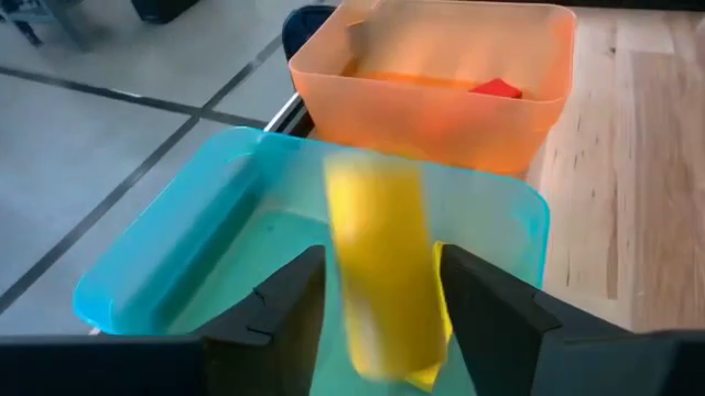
- What's the depth to the point at (134, 149)?
- about 1.74 m
- Tell me how far into the scene the point at (29, 160) sits, measured from the camera.
- about 1.78 m
- am i right that the point at (137, 107) is further from camera than the point at (136, 287)
Reply YES or NO.
- YES
- Distance from camera: which is greater, the point at (521, 18) or the point at (653, 40)?
- the point at (653, 40)
- What's the range from the camera to the point at (214, 99)?
- about 1.93 m
- Distance of the point at (521, 18) relative to the point at (134, 149)?
- about 1.90 m
- Estimate how far the point at (137, 107) lies from the point at (29, 160) in the physical scene.
- about 0.57 m
